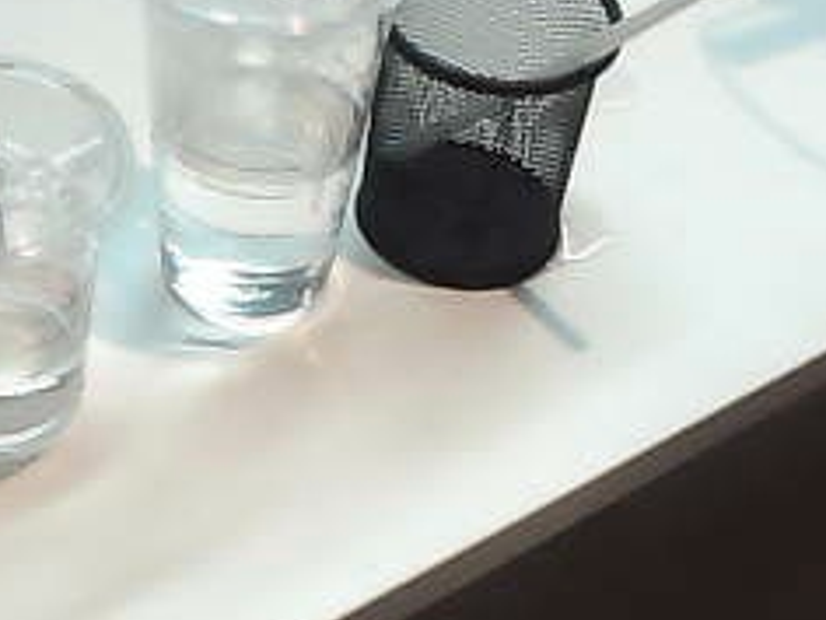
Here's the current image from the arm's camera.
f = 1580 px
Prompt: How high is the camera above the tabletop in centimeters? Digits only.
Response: 43.1

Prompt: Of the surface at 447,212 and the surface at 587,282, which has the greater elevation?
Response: surface at 447,212

